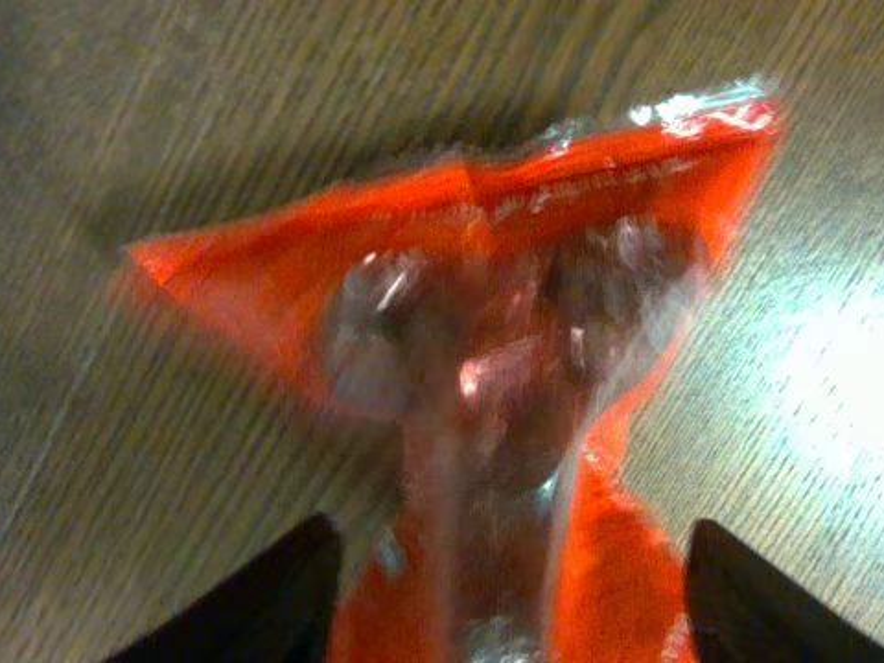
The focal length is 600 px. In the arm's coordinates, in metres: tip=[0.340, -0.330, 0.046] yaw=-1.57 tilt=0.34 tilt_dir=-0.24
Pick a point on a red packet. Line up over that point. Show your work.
Red packet: pixel (533, 369)
Spot straight below the gripper: (492, 462)
Offset right in the picture ≈ 0.009 m
Offset up in the picture ≈ 0.022 m
Picture right, in the arm's axes = (cos(yaw), sin(yaw)) = (cos(-1.57), sin(-1.57)) = (0.001, -1.000)
Picture up, in the arm's axes = (-sin(yaw), cos(yaw)) = (1.000, 0.001)
Move = offset right × picture right + offset up × picture up = 0.009 × (0.001, -1.000) + 0.022 × (1.000, 0.001) = (0.022, -0.009) m
Goal = tip + move = (0.340, -0.330) + (0.022, -0.009) = (0.362, -0.339) m
Distance to move = √(0.022² + (-0.009)²) = 0.024 m
Lined up to begin with (within 0.02 m)? 0.024 ≥ 0.02, so no
